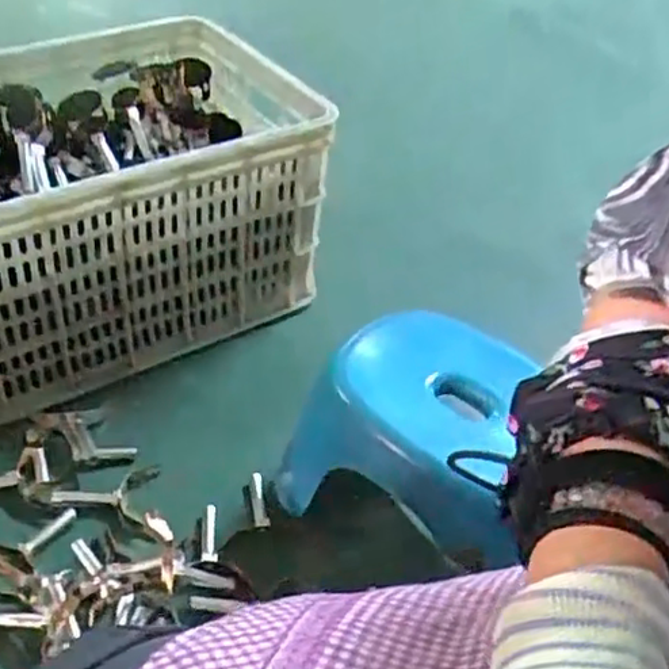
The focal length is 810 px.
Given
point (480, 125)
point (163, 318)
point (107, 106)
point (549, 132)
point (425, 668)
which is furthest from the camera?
point (549, 132)

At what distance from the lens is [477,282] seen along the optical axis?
1468mm

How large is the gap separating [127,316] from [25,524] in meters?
0.293

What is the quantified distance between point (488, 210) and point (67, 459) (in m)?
0.864

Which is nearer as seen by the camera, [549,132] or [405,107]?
[405,107]

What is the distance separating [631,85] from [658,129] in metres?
0.133

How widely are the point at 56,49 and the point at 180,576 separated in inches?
31.34

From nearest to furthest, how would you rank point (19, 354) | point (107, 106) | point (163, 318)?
point (19, 354) < point (163, 318) < point (107, 106)

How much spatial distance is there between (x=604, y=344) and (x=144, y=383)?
847mm

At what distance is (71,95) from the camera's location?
3.894 ft

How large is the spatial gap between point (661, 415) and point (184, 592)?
2.042 feet

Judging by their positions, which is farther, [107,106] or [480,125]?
[480,125]

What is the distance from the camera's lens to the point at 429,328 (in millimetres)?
904

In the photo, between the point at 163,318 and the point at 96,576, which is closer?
the point at 96,576

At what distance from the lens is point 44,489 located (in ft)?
2.946

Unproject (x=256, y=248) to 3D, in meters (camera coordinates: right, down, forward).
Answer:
(-0.106, -0.116, 1.108)

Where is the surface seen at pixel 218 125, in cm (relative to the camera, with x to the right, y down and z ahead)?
(-17.9, -32.1, 126.5)

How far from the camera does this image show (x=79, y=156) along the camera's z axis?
119.2 centimetres

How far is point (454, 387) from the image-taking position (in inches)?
33.09

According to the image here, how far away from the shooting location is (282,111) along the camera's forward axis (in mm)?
1165

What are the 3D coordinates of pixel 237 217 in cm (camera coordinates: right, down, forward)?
(-12.6, -15.1, 105.9)

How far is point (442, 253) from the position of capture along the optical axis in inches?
55.34

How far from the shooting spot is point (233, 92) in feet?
4.105
